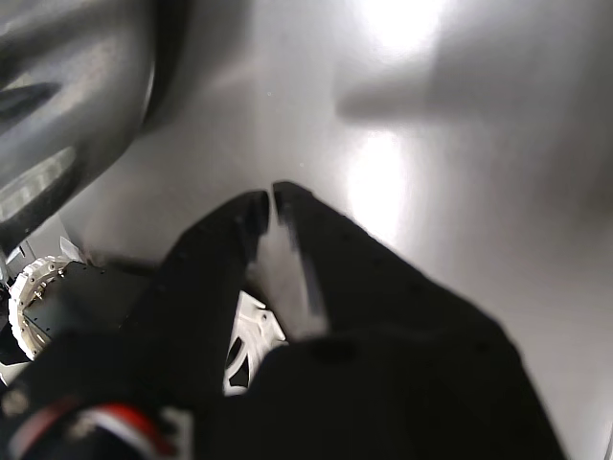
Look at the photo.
Which is nearer to the camera, would you say: point (444, 217) or point (198, 159)?
Answer: Point (444, 217)
For this photo, is point (384, 150) or point (492, 59) closer to the camera?
Answer: Point (492, 59)
What's the camera's distance to point (314, 59)?
Answer: 12.6 cm
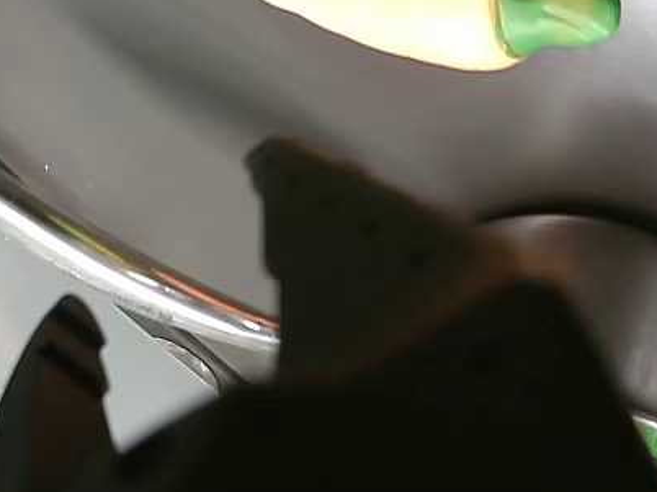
Which is nearer to the camera, would you say: point (489, 0) or point (198, 17)?
Answer: Point (489, 0)
For this photo, is point (134, 384) or point (654, 141) closer to the camera?
Answer: Point (654, 141)
What's the camera's distance to point (192, 125)?
Answer: 35.9 cm
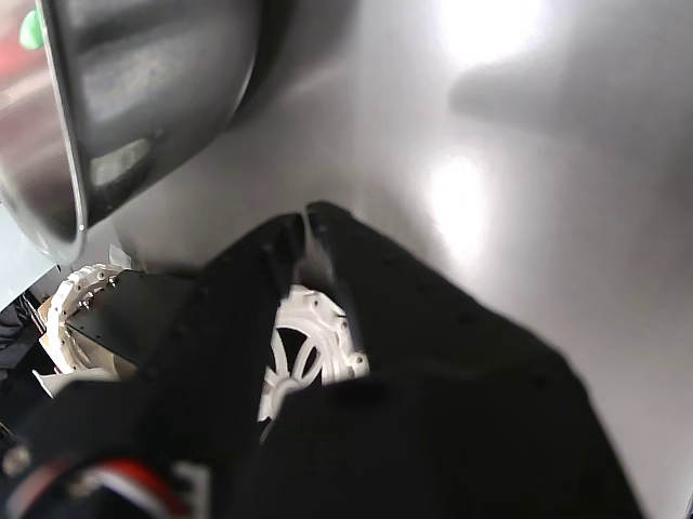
Which is nearer to the camera, would you say: point (95, 158) or point (16, 112)?
Answer: Point (95, 158)
For this photo, is point (556, 176) or point (654, 165) closer to the camera?
Answer: Point (654, 165)
What's the camera's distance to point (659, 119)?
Answer: 10.9 cm
